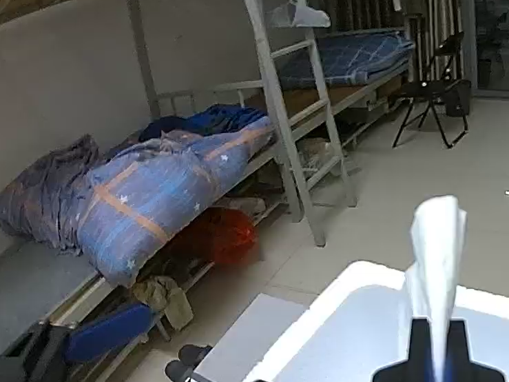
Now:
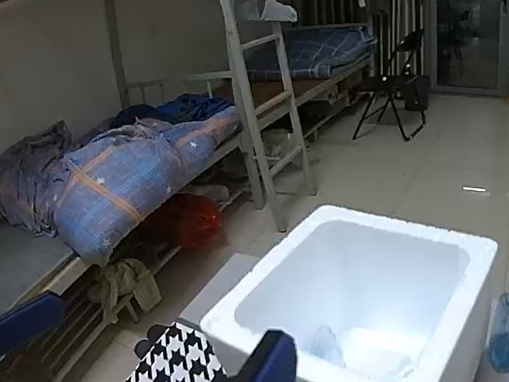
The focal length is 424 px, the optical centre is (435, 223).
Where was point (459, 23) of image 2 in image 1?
[497, 26]
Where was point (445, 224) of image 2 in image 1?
[492, 236]
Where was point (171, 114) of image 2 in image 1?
[201, 126]
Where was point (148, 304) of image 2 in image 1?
[180, 323]
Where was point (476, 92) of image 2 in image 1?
out of view
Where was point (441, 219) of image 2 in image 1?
[487, 231]
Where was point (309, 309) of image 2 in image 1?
out of view
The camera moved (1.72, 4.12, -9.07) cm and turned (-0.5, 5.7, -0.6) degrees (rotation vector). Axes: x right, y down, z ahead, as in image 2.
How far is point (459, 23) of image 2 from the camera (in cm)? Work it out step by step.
Same point in image 1: (497, 26)
Lens distortion: too large to triangulate
Depth: about 350.0 cm
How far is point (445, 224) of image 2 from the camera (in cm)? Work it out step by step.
Same point in image 1: (492, 236)
Lens distortion: small
Corrected for the turn = (492, 236) rotated by (0.5, -5.7, 0.6) degrees = (449, 233)
Disparity in y = 233 - 224 = 9 px, too small to triangulate
Depth: about 201.0 cm
